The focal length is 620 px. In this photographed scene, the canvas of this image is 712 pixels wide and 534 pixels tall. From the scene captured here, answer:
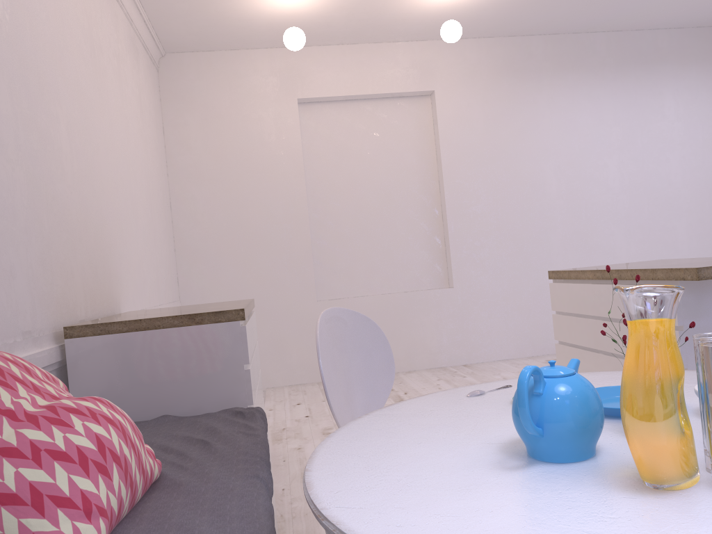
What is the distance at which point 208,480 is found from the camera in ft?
4.78

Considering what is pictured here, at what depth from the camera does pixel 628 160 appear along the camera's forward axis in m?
5.76

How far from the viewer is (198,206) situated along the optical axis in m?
5.25

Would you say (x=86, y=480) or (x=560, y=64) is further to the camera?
(x=560, y=64)

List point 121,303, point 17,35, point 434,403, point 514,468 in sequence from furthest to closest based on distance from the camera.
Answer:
point 121,303, point 17,35, point 434,403, point 514,468

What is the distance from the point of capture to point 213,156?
17.3 ft

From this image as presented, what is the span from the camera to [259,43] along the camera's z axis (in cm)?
522

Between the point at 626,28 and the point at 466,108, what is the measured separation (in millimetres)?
1699

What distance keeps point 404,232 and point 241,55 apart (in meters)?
2.10

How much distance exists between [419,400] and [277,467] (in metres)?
1.86

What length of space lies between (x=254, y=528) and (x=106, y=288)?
84.7 inches

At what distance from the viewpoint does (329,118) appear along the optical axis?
5.55 m

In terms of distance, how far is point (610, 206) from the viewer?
18.8 ft

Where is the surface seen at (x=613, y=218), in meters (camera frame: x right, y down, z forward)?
(2.40, -0.45, 5.73)

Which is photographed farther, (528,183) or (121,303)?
(528,183)

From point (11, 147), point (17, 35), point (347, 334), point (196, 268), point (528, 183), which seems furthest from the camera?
point (528, 183)

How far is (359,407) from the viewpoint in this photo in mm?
1864

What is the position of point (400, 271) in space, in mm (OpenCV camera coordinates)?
(401, 41, 5606)

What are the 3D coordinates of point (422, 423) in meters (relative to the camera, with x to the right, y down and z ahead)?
(0.13, 0.31, 1.24)

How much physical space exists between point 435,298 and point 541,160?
1.61 metres

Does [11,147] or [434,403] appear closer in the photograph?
[434,403]

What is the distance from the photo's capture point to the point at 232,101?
17.4ft

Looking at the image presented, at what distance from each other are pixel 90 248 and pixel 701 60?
5.76 m
